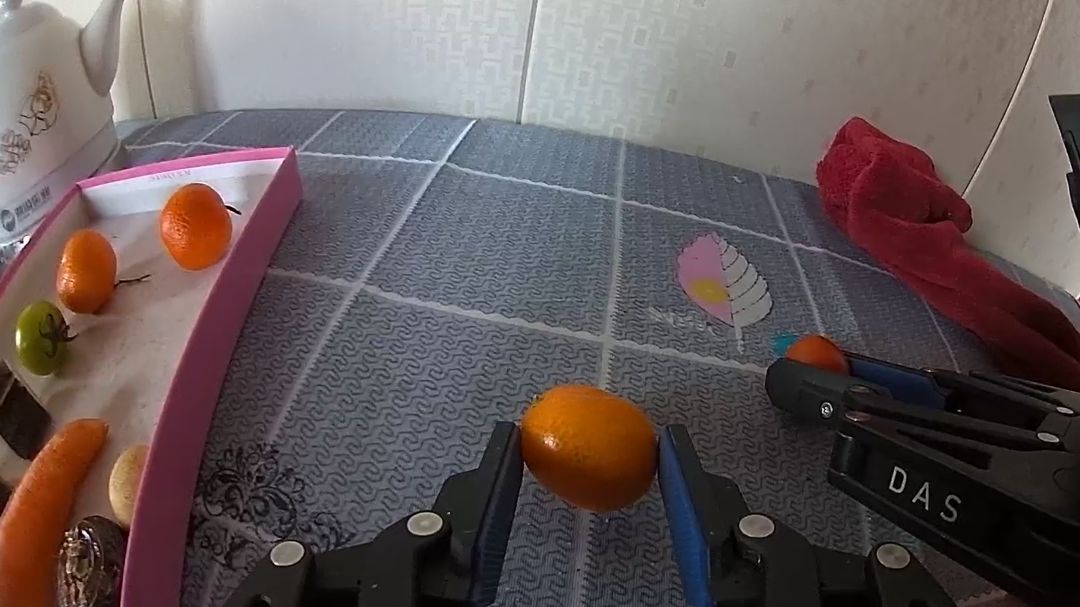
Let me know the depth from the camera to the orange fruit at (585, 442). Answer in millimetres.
112 mm
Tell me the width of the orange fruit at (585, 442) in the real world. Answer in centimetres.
3.7 cm
